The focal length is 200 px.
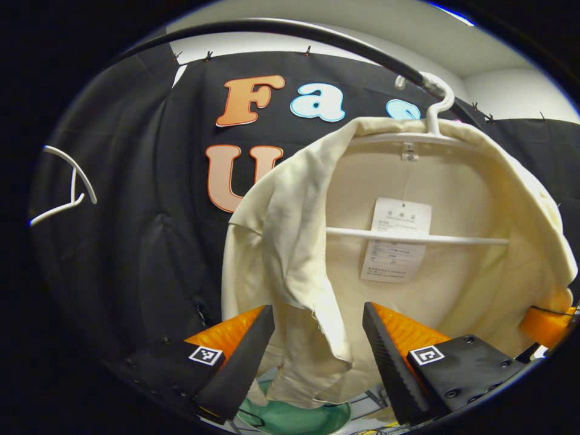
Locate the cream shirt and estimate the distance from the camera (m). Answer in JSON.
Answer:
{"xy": [416, 284], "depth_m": 0.145}

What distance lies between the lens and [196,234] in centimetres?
84.7

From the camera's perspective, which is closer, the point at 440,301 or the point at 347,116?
the point at 440,301

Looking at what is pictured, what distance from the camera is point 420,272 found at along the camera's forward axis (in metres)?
0.142

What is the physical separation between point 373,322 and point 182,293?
40.09 inches

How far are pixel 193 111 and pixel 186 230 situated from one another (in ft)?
2.142

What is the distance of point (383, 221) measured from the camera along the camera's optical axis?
0.152 metres

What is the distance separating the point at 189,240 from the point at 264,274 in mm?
784

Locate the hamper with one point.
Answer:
(295, 417)

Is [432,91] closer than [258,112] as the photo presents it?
Yes

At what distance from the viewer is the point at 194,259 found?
2.837ft

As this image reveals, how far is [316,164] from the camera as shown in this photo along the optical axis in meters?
0.143

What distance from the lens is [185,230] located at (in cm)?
82.1

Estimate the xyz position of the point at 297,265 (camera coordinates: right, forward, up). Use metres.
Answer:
(0.005, 0.141, -0.041)

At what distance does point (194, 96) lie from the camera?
707 millimetres

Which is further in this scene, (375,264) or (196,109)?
(196,109)

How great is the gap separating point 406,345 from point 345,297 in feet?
0.372

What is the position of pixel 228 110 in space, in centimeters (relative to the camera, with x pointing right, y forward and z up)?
(-29.3, 70.7, 53.3)

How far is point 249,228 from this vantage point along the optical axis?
19.8cm
